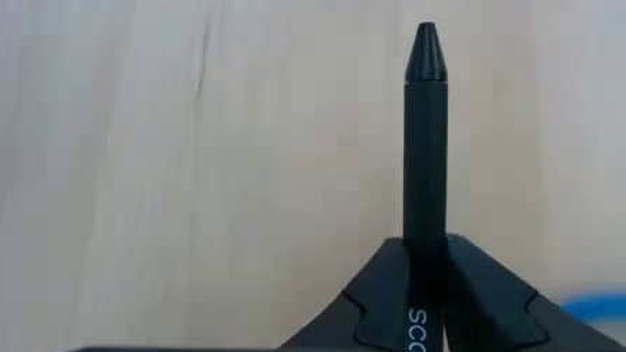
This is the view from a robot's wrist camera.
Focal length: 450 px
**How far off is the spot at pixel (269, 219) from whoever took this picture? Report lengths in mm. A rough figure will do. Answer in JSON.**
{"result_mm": 165}

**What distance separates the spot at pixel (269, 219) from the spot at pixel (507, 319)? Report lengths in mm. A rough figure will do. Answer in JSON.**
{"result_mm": 112}

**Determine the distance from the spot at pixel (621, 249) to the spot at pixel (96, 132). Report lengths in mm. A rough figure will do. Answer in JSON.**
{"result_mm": 193}

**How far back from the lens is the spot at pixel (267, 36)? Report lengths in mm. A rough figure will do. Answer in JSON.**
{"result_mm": 180}

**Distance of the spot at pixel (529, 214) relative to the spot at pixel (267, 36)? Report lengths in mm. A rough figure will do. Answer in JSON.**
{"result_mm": 119}

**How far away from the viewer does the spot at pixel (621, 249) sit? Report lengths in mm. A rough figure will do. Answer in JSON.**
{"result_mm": 146}

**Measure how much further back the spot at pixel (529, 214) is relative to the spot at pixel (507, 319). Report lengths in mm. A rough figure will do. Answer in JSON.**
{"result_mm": 88}

